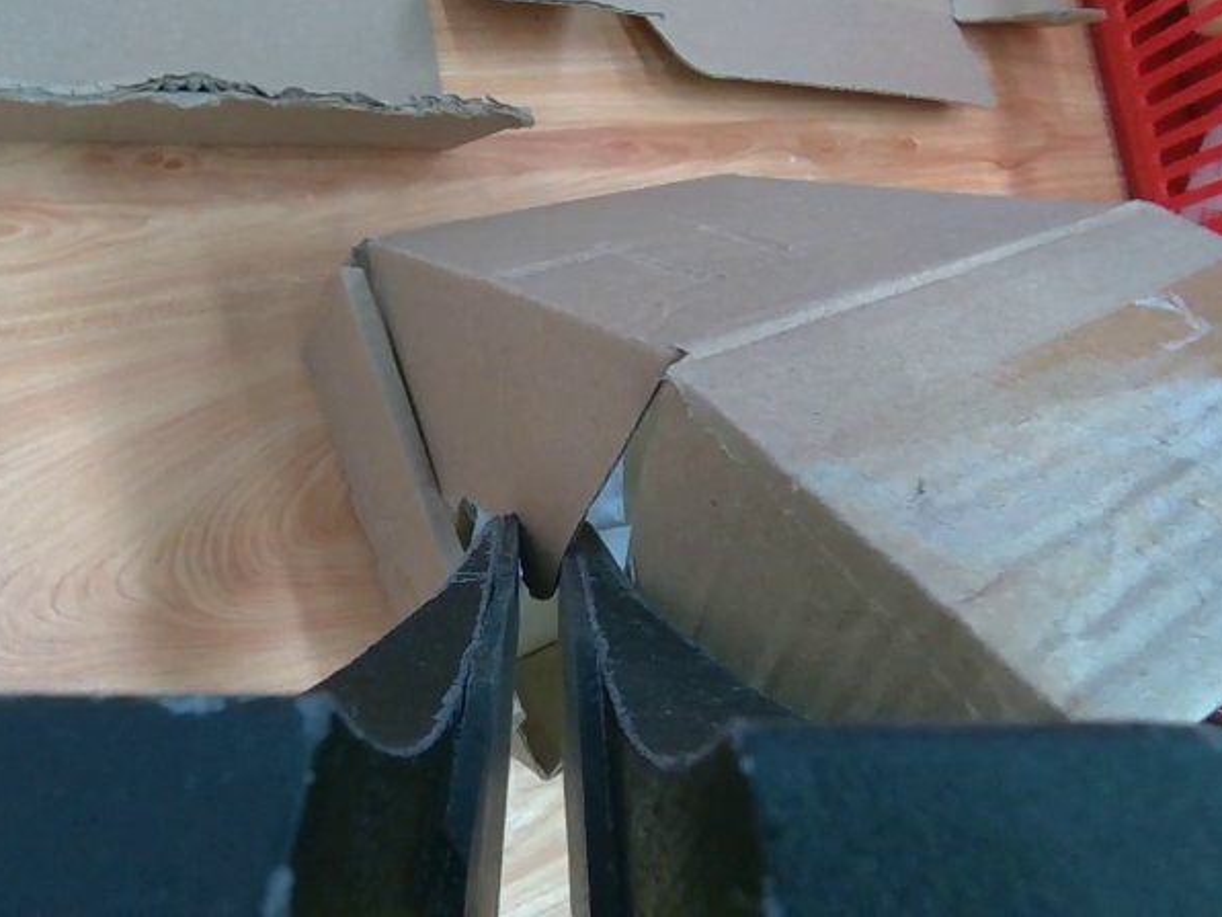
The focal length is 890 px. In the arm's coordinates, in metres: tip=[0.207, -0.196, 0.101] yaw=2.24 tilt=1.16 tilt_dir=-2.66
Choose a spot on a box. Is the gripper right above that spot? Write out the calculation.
Box: at (997, 425)
Spot straight below the gripper: (536, 536)
Error right in the image ≈ 0.025 m
Error up in the image ≈ 0.007 m
Image right, in the arm's axes = (cos(yaw), sin(yaw)) = (cos(2.24), sin(2.24)) = (-0.620, 0.784)
Image up, in the arm's axes = (-sin(yaw), cos(yaw)) = (-0.784, -0.620)
Move = error right × image right + error up × image up = 0.025 × (-0.620, 0.784) + 0.007 × (-0.784, -0.620) = (-0.021, 0.015) m
New position = tip + move = (0.207, -0.196) + (-0.021, 0.015) = (0.186, -0.181) m
Distance to move = √((-0.021)² + 0.015²) = 0.026 m
Lined up (within 0.02 m)? 0.026 ≥ 0.02, so no
